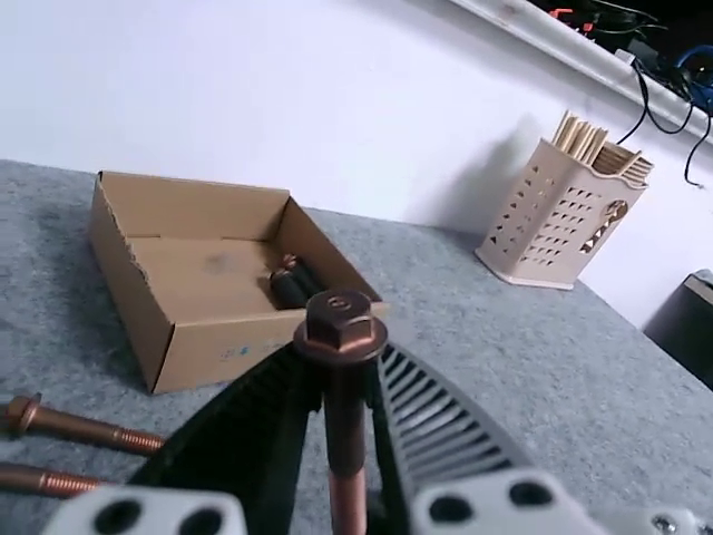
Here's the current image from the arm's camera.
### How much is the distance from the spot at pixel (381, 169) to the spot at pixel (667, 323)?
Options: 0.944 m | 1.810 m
0.944 m

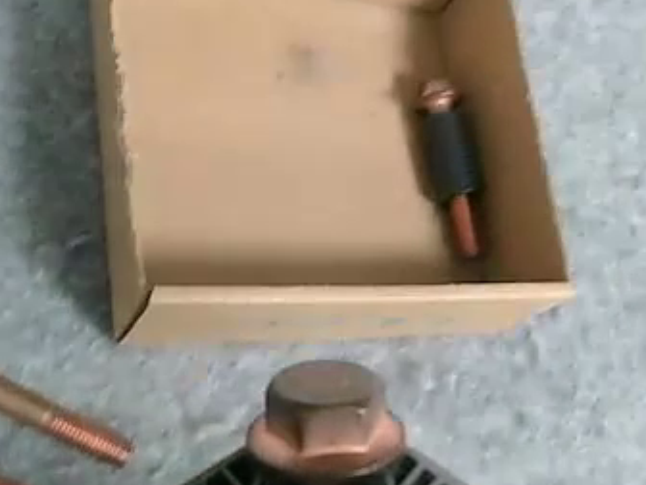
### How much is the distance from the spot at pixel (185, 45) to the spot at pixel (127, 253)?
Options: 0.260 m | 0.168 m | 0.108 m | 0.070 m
0.108 m

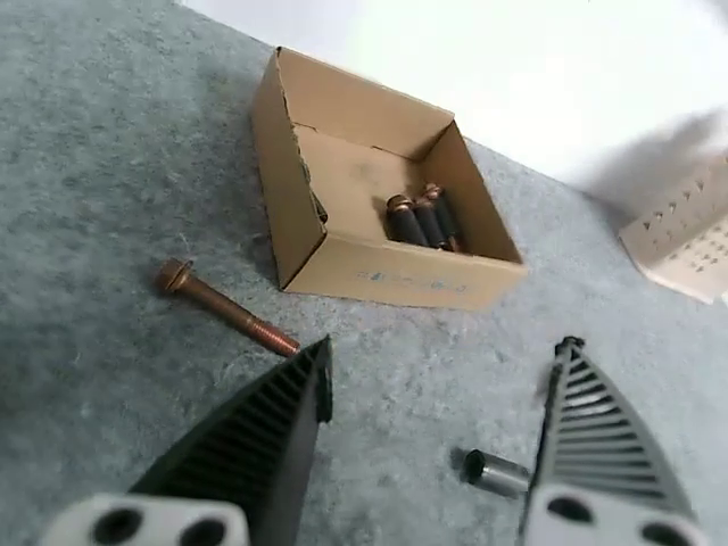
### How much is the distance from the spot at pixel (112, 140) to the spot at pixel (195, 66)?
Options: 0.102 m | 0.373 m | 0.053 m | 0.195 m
0.102 m

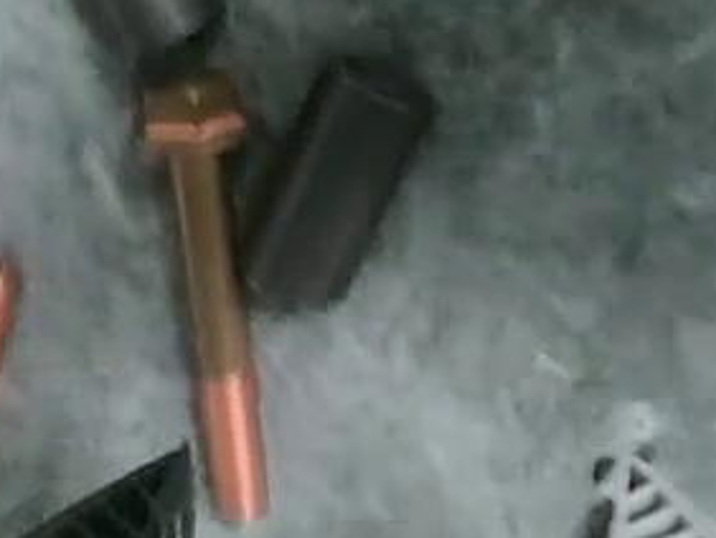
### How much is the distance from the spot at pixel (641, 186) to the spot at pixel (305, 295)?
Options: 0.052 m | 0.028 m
0.052 m

